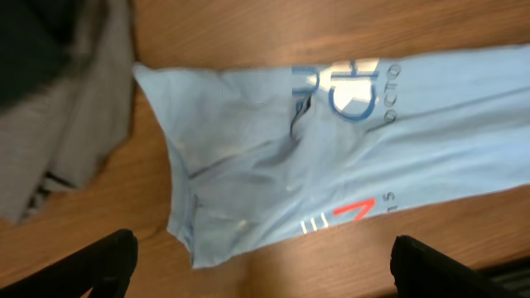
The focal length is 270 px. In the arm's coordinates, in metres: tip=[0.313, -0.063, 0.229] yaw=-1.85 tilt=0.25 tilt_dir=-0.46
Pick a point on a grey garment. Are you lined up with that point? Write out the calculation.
Grey garment: pixel (65, 127)
Going straight down, the gripper lands at: (256, 137)
Gap right in the picture ≈ -0.179 m
Gap up in the picture ≈ 0.019 m
Picture right, in the arm's axes = (cos(yaw), sin(yaw)) = (cos(-1.85), sin(-1.85)) = (-0.276, -0.961)
Picture up, in the arm's axes = (-sin(yaw), cos(yaw)) = (0.961, -0.276)
Move = gap right × picture right + gap up × picture up = -0.179 × (-0.276, -0.961) + 0.019 × (0.961, -0.276) = (0.068, 0.167) m
Target = tip + move = (0.313, -0.063) + (0.068, 0.167) = (0.381, 0.104) m
Distance to move = √(0.068² + 0.167²) = 0.180 m
Lined up (within 0.02 m)? 0.180 ≥ 0.02, so no
